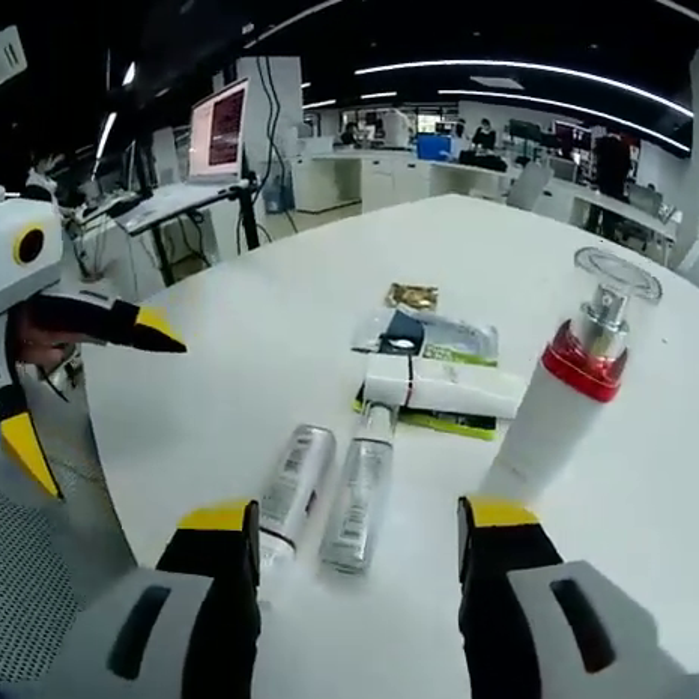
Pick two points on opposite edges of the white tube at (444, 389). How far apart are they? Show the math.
Actual span ~ 3.9 cm
Edges: (442, 411), (448, 363)
Apparent span = sqrt((448 - 442)**2 + (411 - 363)**2) = 48 px
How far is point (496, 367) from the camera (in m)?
0.293
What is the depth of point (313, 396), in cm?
27.7
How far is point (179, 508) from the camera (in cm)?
18.9
